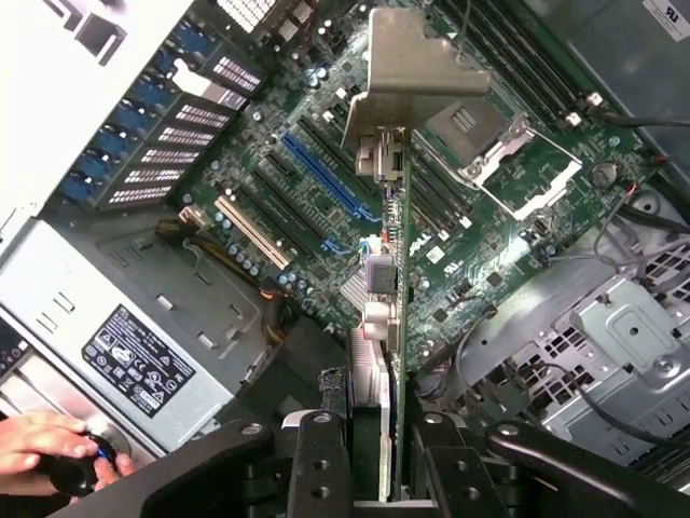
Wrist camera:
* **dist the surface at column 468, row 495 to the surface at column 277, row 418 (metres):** 0.219
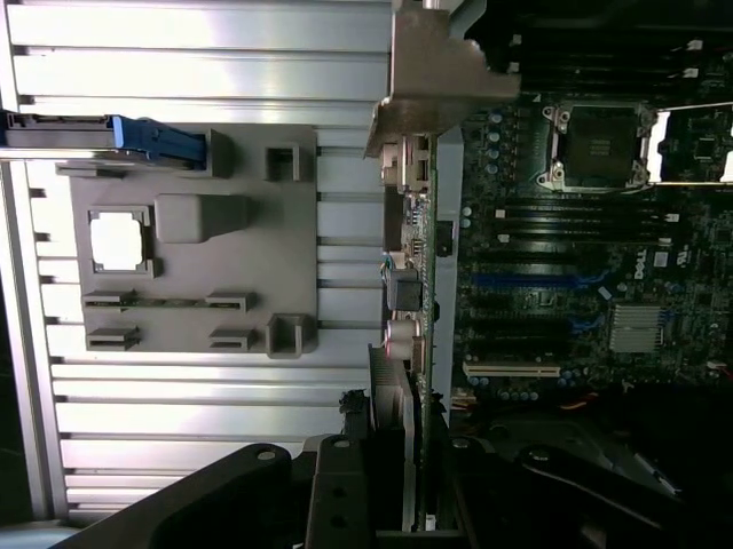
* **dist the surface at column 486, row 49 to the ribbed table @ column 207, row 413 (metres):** 0.417
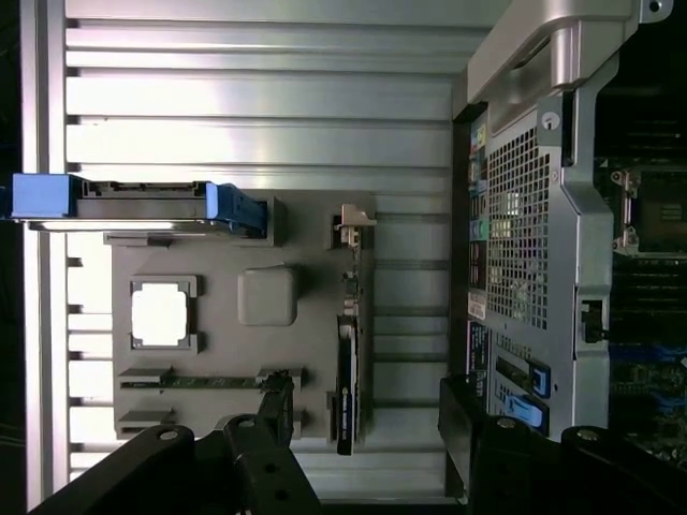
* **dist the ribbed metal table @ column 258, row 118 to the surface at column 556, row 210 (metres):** 0.248
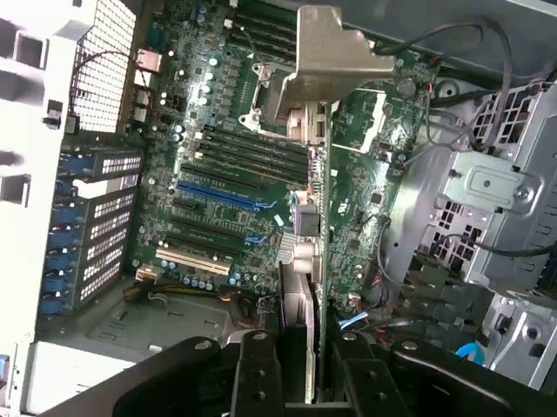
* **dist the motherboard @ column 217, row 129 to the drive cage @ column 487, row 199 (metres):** 0.277
